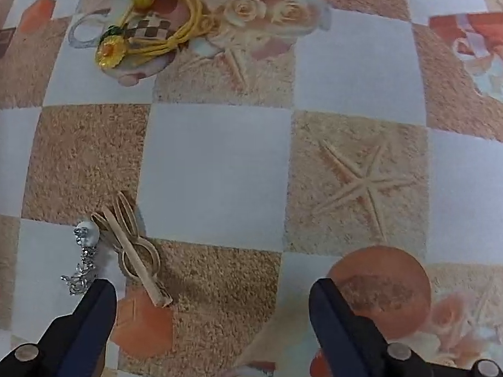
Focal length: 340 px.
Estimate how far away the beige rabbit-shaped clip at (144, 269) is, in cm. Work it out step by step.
Actual span: about 5.2 cm
Edges: (109, 207), (166, 306)
Span in pixels = sqrt((166 - 109)^2 + (306 - 207)^2) = 114 px
Distance from the camera = focal length * actual span / span in pixels = 340 * 5.2 / 114 = 15.5 cm
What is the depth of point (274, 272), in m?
0.137
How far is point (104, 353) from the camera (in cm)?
14.1
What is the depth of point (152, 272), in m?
0.144
